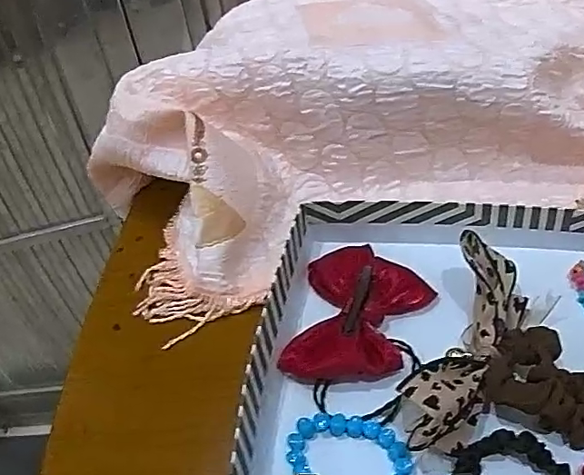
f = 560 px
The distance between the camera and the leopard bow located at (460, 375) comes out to 26.7 cm.
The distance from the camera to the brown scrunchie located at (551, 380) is 25.1 cm.
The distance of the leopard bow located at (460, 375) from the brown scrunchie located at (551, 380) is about 4.7 cm.
